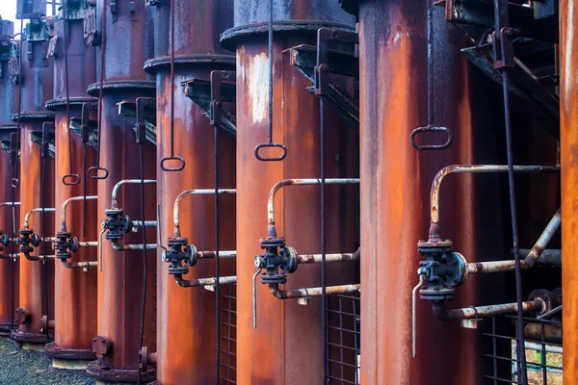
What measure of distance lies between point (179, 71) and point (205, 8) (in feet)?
1.95

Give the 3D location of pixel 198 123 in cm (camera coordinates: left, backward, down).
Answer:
(78, -707, -60)

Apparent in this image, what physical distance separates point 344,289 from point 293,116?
4.13 ft

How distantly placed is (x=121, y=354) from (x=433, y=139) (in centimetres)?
530

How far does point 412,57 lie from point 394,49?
0.12 m

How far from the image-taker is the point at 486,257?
439 centimetres

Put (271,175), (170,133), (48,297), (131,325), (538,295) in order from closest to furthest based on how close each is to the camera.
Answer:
(538,295) → (271,175) → (170,133) → (131,325) → (48,297)

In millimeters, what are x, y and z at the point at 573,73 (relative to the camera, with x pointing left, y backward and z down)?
(-1033, -2961, -432)

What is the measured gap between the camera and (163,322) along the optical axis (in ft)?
23.5

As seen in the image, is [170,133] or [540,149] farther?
[170,133]

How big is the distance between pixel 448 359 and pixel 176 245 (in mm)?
2770

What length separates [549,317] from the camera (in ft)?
13.8

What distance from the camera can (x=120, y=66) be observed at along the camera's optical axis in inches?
337

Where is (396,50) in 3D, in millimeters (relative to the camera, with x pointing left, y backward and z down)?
(-573, -4352, -757)

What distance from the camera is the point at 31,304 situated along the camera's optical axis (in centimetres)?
1141

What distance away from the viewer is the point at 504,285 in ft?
14.8

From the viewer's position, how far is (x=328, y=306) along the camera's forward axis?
592 centimetres

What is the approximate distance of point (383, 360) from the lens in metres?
4.34

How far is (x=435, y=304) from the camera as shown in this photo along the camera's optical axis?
3.83 meters

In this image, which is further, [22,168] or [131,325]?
[22,168]

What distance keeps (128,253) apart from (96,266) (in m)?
1.32

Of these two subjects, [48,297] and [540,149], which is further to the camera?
[48,297]

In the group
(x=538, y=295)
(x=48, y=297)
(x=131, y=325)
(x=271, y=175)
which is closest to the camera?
(x=538, y=295)
